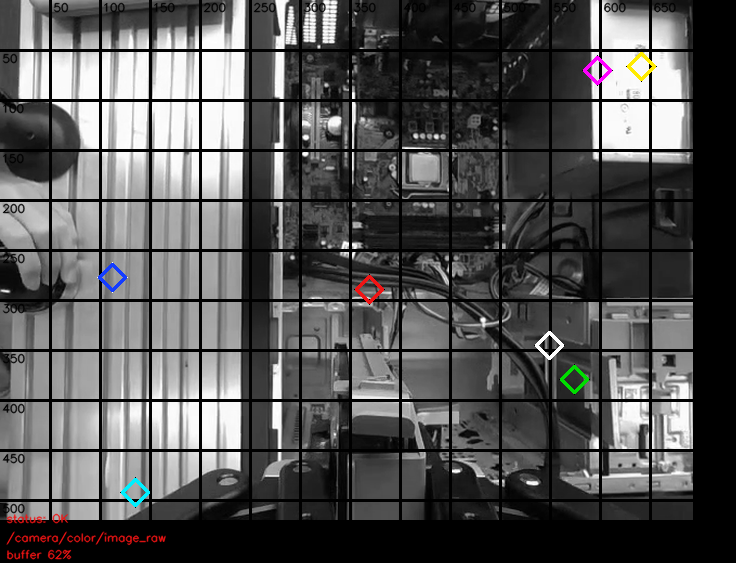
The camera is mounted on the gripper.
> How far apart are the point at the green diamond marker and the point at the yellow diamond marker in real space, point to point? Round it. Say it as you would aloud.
ten inches
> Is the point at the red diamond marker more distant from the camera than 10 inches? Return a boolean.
true
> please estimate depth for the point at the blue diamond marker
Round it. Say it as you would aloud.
eighteen inches
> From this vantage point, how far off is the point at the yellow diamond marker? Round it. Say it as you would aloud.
thirteen inches
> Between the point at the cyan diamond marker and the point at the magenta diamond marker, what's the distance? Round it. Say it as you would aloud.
twenty-three inches
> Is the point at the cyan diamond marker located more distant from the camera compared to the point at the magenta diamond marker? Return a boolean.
true
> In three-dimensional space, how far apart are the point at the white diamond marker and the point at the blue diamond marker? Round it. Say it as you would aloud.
seventeen inches
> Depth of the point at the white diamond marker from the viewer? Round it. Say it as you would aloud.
fourteen inches
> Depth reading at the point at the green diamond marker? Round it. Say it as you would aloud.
thirteen inches
